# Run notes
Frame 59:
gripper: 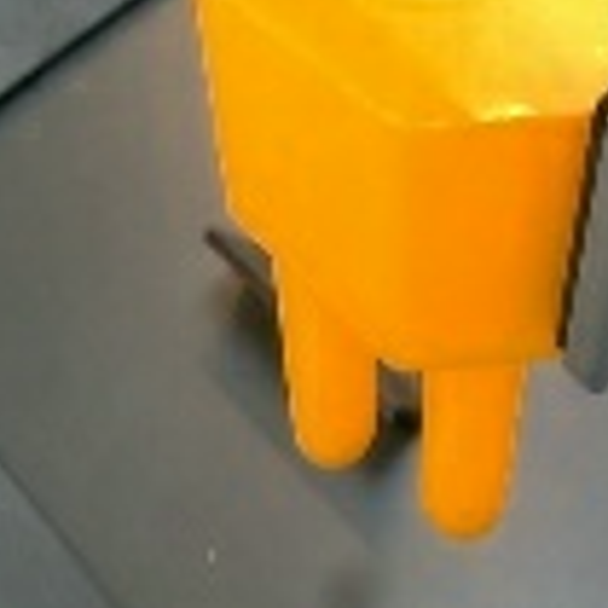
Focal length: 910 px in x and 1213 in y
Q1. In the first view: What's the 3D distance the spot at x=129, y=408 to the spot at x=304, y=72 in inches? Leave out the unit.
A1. 13.2

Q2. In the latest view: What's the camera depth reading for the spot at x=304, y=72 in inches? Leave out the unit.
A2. 4.9

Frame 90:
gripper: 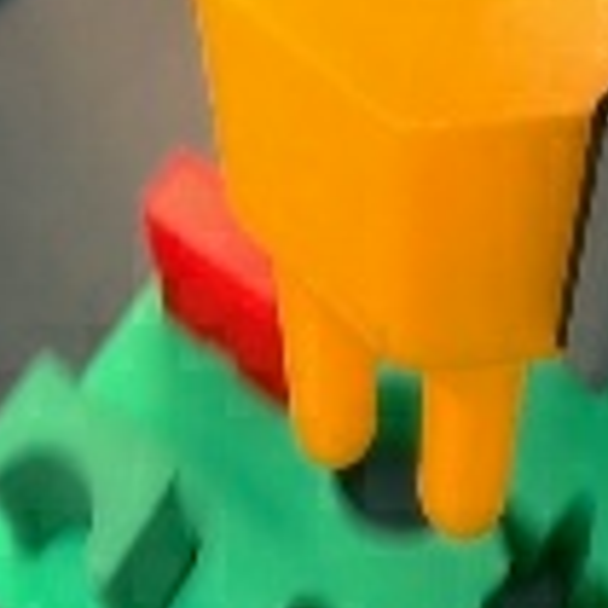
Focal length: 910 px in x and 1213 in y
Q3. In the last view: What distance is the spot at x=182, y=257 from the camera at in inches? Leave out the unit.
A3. 13.4

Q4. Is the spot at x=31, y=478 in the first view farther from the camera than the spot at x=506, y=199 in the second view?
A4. yes

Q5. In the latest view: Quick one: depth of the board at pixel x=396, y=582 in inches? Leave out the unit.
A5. 13.0

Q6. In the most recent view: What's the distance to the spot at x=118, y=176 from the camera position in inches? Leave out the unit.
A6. 18.7

